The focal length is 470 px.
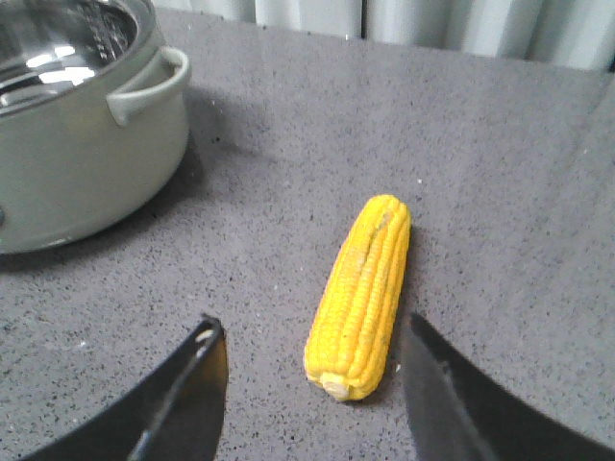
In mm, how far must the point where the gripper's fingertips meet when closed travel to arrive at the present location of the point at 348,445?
190

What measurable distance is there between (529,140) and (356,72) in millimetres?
209

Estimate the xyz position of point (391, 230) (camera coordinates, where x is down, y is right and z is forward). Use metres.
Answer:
(0.007, 0.056, 0.330)

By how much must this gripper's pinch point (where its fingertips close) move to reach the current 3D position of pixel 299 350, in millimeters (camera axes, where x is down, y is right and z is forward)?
(56, -9, 200)

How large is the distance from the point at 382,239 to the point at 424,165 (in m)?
0.15

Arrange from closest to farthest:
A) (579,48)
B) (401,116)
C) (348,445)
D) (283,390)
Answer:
(348,445) < (283,390) < (401,116) < (579,48)

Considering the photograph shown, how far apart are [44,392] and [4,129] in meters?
0.17

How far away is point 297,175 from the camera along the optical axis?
437mm

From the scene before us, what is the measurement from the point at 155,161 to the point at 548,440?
1.177ft

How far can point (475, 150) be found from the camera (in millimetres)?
454

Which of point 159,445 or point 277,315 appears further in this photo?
point 277,315

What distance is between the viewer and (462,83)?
1.754 feet

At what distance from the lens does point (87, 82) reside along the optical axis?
30.2 centimetres

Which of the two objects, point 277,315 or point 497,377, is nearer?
point 497,377

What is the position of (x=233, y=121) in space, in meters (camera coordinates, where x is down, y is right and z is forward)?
(-0.105, -0.082, 0.498)

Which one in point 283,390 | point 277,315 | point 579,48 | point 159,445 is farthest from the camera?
point 579,48

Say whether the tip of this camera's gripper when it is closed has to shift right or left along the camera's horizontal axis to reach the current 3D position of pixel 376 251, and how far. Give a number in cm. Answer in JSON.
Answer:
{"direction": "right", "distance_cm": 4.3}

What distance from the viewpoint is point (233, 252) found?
0.38 metres

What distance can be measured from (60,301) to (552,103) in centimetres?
50.0

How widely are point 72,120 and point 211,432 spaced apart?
10.54 inches

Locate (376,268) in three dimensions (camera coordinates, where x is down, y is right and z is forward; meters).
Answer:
(0.031, 0.042, 0.303)

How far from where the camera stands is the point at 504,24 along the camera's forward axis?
561 mm

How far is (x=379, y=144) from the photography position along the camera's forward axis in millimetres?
465

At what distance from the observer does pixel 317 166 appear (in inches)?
17.53

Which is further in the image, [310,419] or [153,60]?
[153,60]

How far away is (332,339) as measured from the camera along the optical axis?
0.27 m

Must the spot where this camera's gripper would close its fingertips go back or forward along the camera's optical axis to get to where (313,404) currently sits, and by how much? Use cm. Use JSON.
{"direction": "forward", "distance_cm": 17.6}
